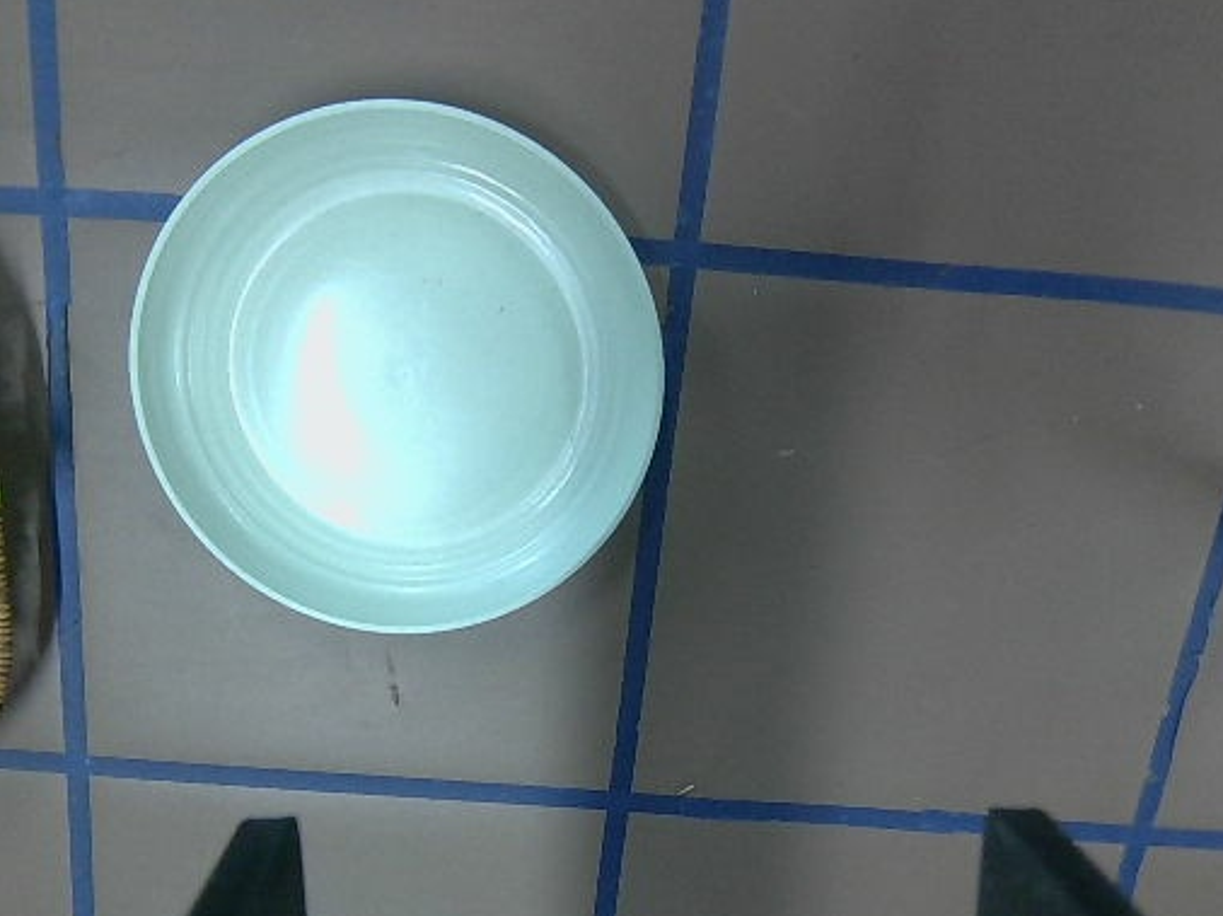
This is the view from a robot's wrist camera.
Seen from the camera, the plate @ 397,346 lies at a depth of 43.7 centimeters.
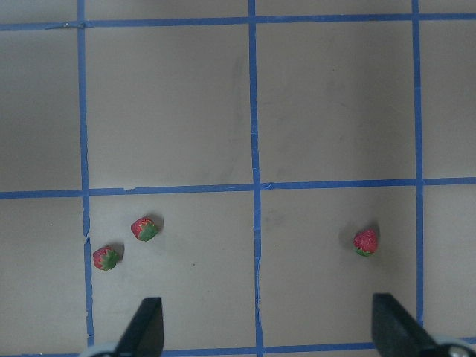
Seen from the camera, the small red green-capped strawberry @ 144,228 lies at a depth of 46.5 centimeters.
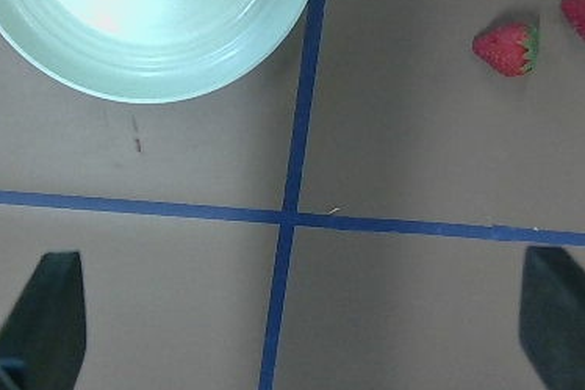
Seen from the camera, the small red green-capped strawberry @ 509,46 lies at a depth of 42.2 centimeters.
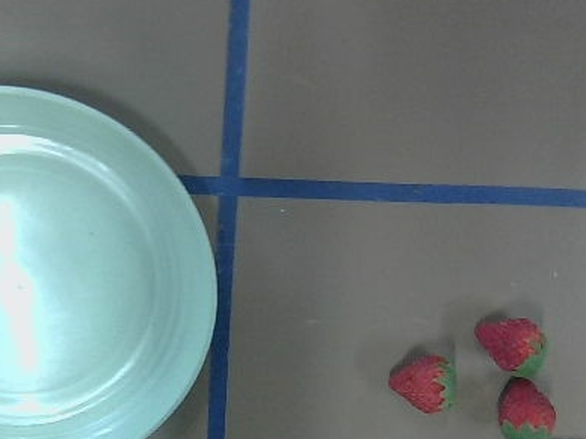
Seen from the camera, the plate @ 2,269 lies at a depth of 35.5 centimeters.
